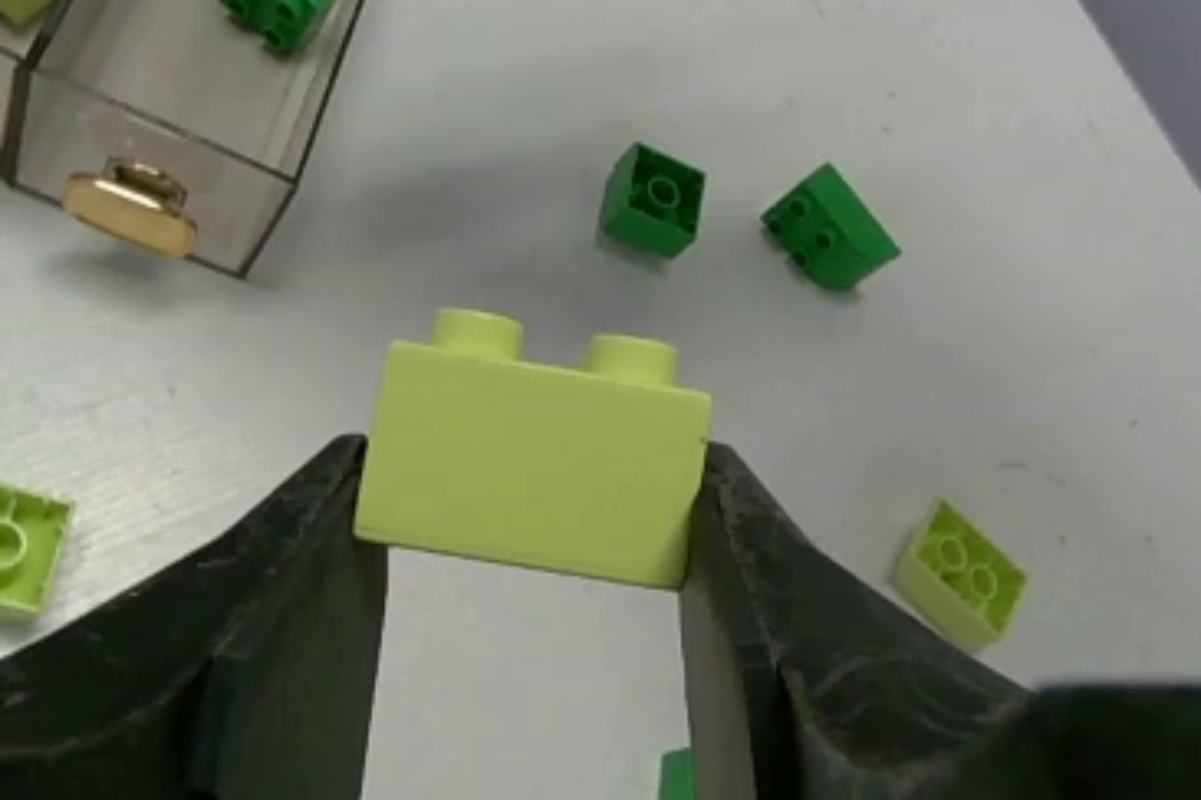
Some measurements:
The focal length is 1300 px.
1. With 12 o'clock as straight ahead, which is closer to the direction of the lime-green brick near (959, 577) for a viewer at the camera looking where it looks: 3 o'clock or 9 o'clock?
A: 9 o'clock
B: 3 o'clock
B
2. If the camera image is displayed rotated a half-turn, which side, left or right, would the lime-green brick near (959, 577) be on relative to the pale yellow-green lego near (508, 459)?
A: right
B: left
B
3. In a nearest-first ordering of the dark green studded plastic brick near (653, 195) and the pale yellow-green lego near (508, 459) by distance from the camera, would placing the pale yellow-green lego near (508, 459) first be wrong or correct?
A: correct
B: wrong
A
4. In a depth map where nearer surfaces are rendered brighter, which of the pale yellow-green lego near (508, 459) or the dark green studded plastic brick near (653, 195) would appear brighter?
A: the dark green studded plastic brick
B: the pale yellow-green lego
B
5. With y measured downward from the top of the image, whose center has the lower y number, the pale yellow-green lego near (508, 459) or the dark green studded plastic brick near (653, 195)?
A: the pale yellow-green lego
B: the dark green studded plastic brick
B
